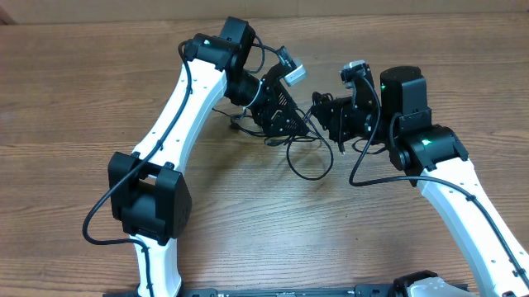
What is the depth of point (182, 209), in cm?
51.1
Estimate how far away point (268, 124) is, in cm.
67.4
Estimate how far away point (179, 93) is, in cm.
52.7
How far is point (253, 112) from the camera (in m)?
0.701
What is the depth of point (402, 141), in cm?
53.7
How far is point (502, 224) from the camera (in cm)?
44.4
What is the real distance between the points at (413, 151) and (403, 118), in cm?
6.1
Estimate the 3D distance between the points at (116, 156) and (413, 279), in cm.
55.6
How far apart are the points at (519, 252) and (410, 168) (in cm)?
16.3
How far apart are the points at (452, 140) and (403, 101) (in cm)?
8.4
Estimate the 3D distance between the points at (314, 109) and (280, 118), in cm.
10.5
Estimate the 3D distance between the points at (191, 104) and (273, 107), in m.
0.282
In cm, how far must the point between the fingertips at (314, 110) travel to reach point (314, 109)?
0.7
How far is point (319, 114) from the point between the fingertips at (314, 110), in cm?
1.8
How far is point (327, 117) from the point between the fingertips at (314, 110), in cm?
3.2
